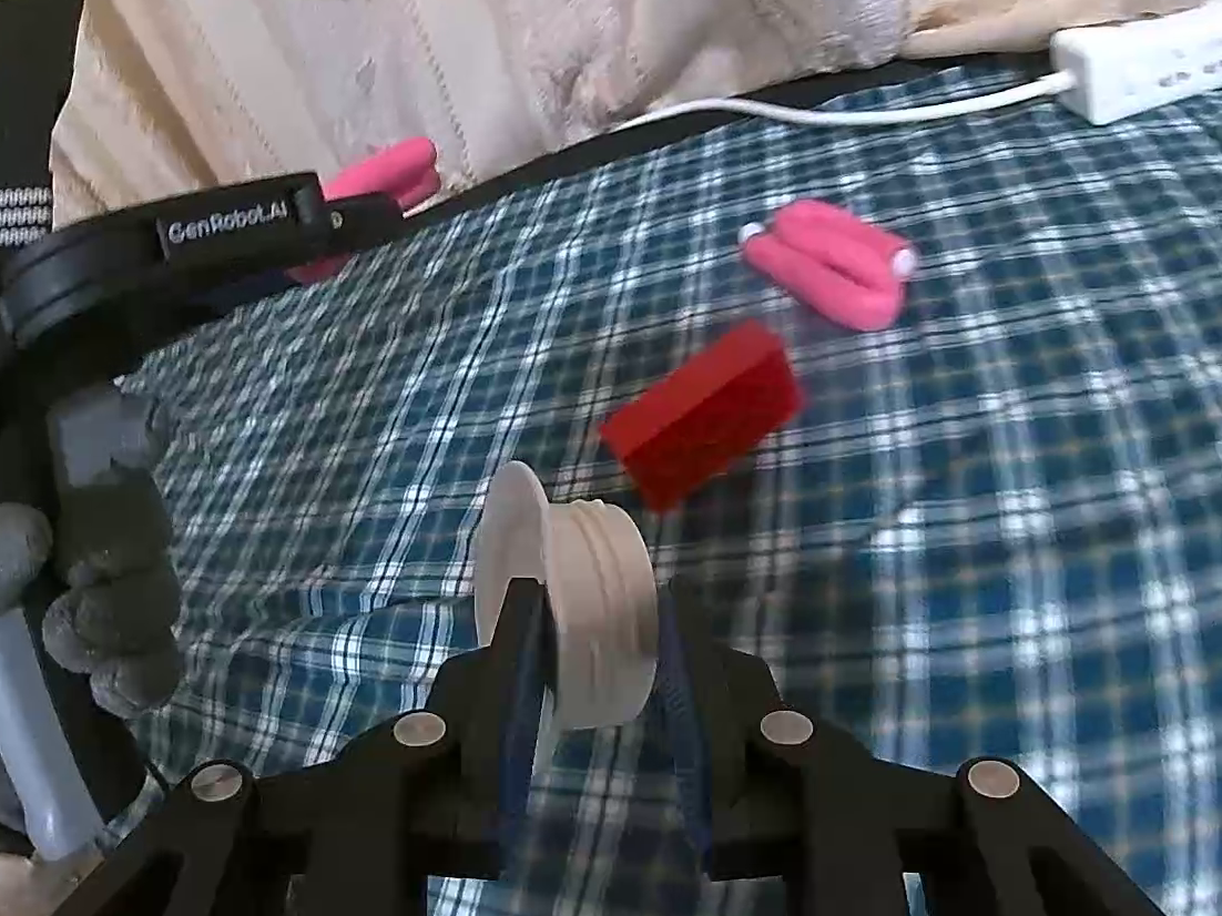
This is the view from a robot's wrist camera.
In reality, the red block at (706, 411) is 37 mm wide.
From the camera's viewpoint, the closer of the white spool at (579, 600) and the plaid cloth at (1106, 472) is the white spool.
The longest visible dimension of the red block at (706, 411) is 63 mm.
